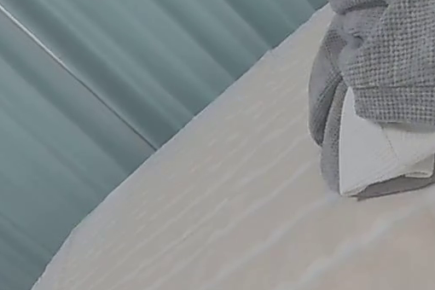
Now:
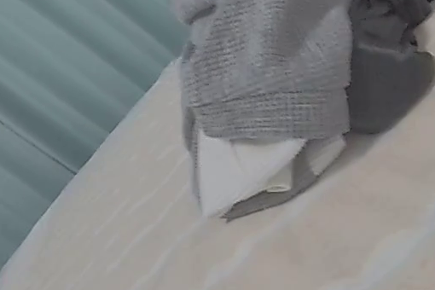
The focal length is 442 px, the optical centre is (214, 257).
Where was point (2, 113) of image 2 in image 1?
[91, 81]
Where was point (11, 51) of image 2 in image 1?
[108, 23]
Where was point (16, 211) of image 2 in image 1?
[91, 179]
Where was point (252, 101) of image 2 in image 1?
[419, 90]
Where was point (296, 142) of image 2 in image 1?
out of view
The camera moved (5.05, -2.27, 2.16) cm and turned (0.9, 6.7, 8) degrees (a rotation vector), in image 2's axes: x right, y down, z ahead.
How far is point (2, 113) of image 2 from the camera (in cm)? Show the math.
Match in image 1: (91, 81)
Lens distortion: too large to triangulate
Depth by eye: about 150.1 cm
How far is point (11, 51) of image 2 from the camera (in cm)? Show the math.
Match in image 1: (108, 23)
Lens distortion: too large to triangulate
Depth by eye: about 136.6 cm
